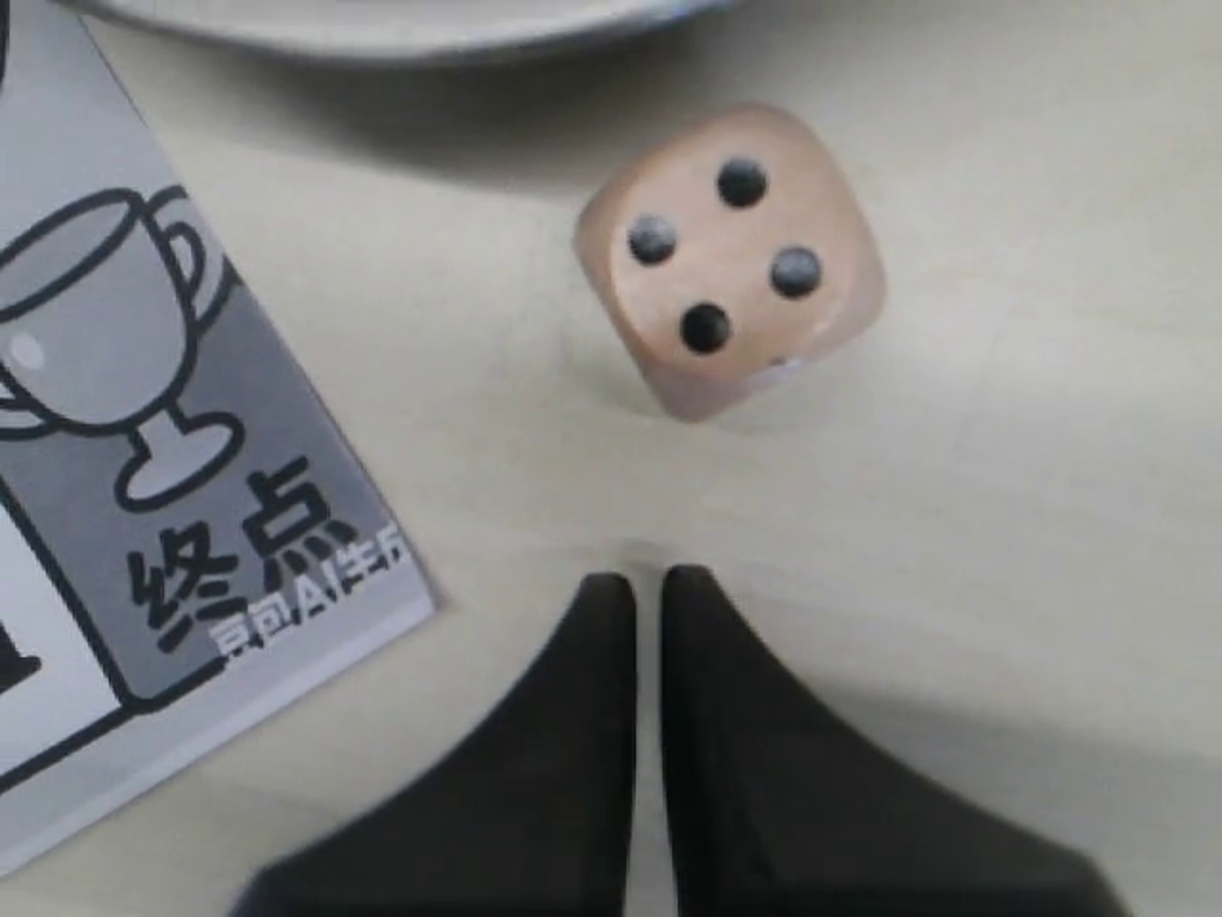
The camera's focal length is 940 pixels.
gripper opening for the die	2.9 cm
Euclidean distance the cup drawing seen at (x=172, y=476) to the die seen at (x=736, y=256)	9.0 cm
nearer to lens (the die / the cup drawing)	The die
